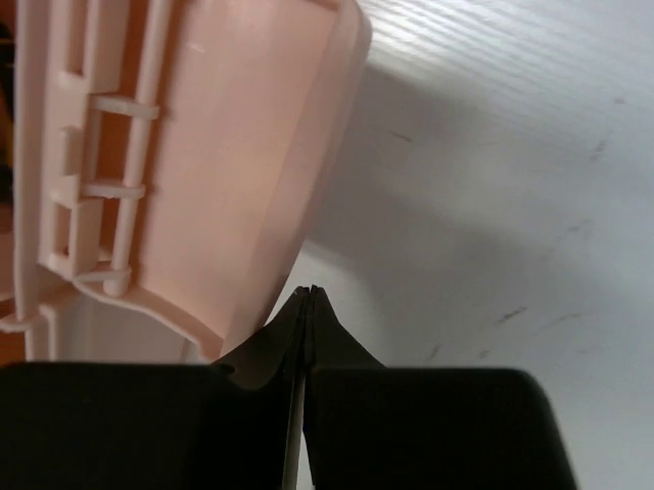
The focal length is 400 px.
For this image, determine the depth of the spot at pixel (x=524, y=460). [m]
around 0.029 m

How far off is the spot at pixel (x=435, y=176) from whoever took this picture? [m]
around 0.171 m

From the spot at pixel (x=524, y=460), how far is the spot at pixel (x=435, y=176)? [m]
around 0.153 m

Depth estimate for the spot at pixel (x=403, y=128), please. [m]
around 0.167 m

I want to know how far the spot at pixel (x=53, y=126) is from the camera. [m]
around 0.136 m

